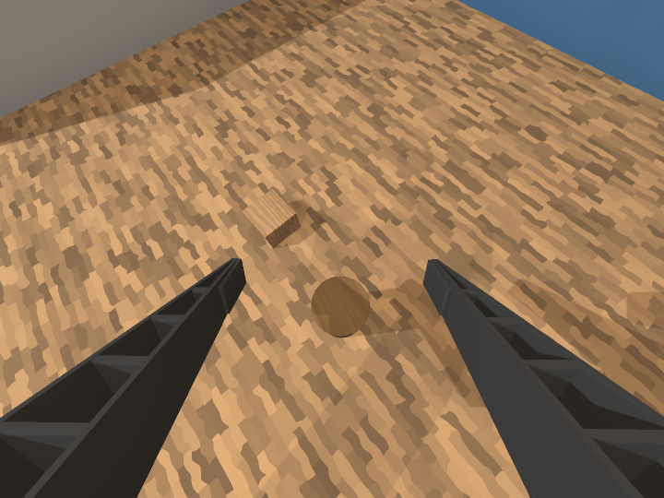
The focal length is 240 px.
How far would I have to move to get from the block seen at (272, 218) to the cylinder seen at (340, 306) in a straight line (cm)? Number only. 13.0
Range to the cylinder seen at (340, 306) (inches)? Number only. 6.5
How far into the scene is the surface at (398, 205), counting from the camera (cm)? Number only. 28.3
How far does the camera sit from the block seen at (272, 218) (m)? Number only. 0.249
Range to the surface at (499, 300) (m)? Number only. 0.239
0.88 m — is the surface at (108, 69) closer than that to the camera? Yes.
